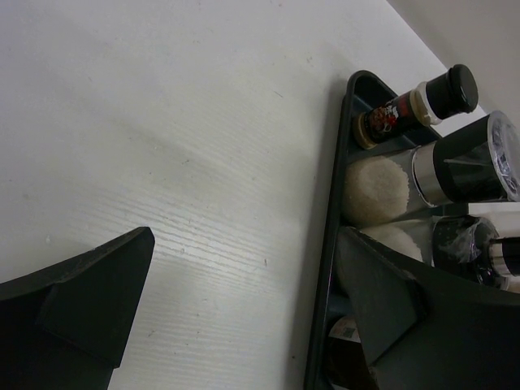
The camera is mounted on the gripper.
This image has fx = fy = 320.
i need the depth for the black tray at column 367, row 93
Depth: 34.9 cm.
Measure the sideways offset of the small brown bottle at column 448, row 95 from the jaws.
That's 16.5 cm to the right.
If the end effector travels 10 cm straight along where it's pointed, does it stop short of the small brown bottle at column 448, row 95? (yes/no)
Yes.
